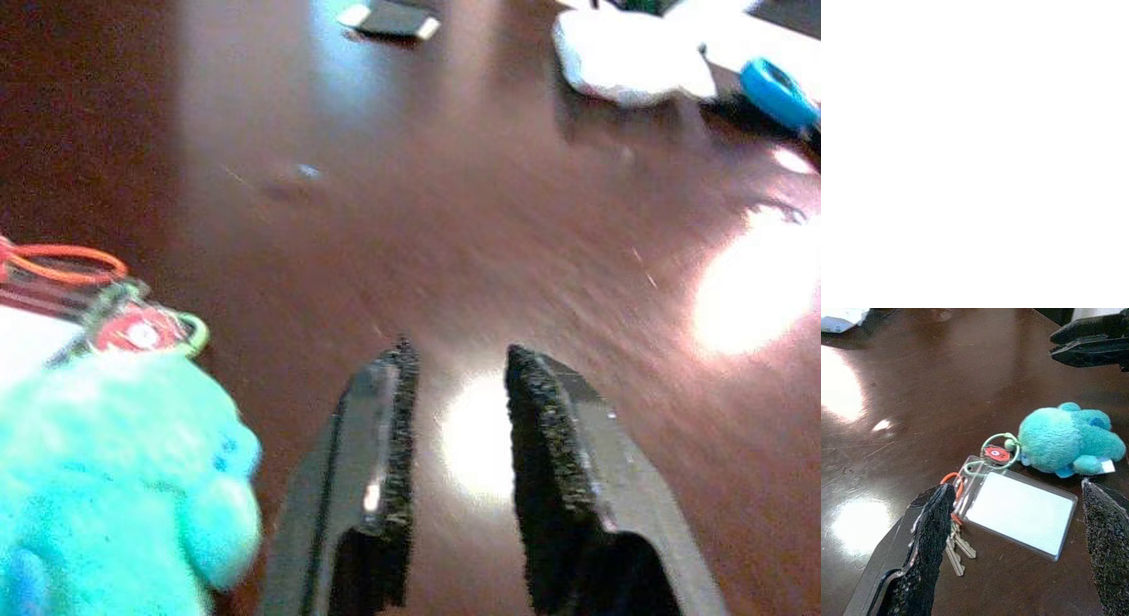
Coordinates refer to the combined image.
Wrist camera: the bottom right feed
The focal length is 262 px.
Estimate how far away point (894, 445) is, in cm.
26.5
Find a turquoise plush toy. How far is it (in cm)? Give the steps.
Pixel: (1070, 439)
Edges: (1020, 445), (1116, 434)
Size in the image = √((1116 - 1020)² + (445 - 434)²) = 97 px
True size ≈ 8.7 cm
Distance = focal length · true size / size in the image = 262 · 8.7 / 97 = 23.5 cm
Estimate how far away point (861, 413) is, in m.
0.298
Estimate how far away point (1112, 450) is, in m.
0.231
